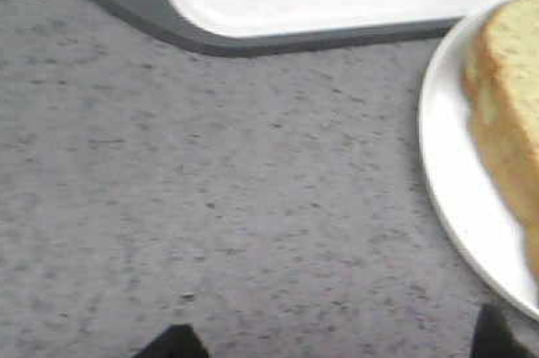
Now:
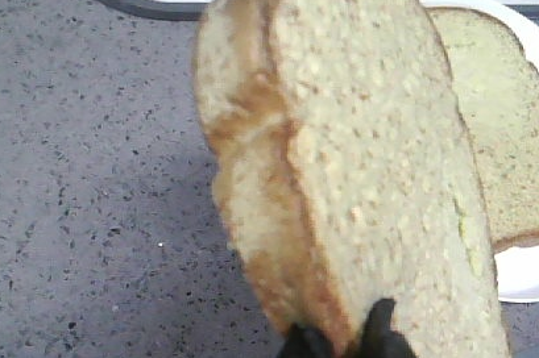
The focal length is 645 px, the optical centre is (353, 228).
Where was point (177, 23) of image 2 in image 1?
[253, 58]
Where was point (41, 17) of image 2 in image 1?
[112, 67]
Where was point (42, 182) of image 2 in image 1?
[117, 248]
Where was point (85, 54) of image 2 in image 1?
[158, 102]
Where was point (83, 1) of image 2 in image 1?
[155, 46]
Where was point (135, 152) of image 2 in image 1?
[215, 206]
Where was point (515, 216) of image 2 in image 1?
out of view
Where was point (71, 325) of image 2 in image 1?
out of view
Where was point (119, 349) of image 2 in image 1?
out of view
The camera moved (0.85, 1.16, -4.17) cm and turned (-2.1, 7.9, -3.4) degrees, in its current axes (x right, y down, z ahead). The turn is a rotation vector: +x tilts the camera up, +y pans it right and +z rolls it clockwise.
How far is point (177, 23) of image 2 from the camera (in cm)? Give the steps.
Match in image 1: (253, 58)
Lens distortion: small
Without the rotation = (253, 58) rotated by (2.1, -7.9, 3.4) degrees = (169, 18)
Shift in x = 169 - 177 = -8 px, too small to triangulate
Depth by eye ≈ 31.5 cm
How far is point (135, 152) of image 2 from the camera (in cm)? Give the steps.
Match in image 1: (215, 206)
Lens distortion: small
Without the rotation = (215, 206) rotated by (2.1, -7.9, 3.4) degrees = (121, 170)
Shift in y = 170 - 152 = 18 px
Pixels from centre = 170 - 228 = -58 px
Depth = (focal length · move down - pixels from centre · move ahead) / shift = (645 · 1.16 - (-58) · (-4.17)) / 18 = (748.2 - 241.86) / 18 = 506.34 / 18 = 28.1 cm
